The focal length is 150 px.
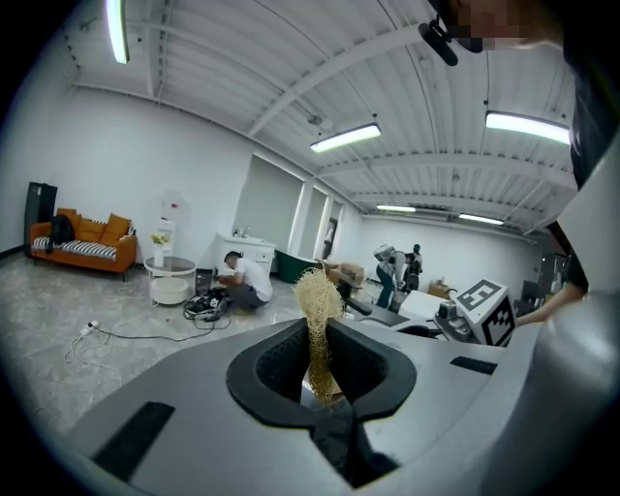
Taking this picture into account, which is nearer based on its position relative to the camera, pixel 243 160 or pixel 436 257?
pixel 243 160

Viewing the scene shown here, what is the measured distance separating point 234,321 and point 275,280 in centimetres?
170.3

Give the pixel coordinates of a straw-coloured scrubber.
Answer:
[317,300]

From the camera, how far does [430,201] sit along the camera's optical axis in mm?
3206

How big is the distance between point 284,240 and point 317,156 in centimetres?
216.3

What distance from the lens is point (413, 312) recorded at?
1.364 meters

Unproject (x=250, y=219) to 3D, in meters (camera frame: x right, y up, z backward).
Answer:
(-1.368, 0.583, -2.906)

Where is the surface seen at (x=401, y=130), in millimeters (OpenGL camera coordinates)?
(1256, 1717, -1635)

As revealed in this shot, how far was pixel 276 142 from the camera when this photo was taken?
2617mm

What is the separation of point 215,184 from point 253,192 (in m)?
0.778

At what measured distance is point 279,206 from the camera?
132.45 inches

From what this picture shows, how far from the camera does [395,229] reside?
479.6cm

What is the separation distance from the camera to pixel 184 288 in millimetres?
1346

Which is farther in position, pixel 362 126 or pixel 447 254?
pixel 447 254

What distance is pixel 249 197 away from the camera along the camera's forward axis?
9.133 ft

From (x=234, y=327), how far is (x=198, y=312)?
1.396 feet

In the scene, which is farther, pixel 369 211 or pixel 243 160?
pixel 369 211

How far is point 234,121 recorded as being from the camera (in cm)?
196.7
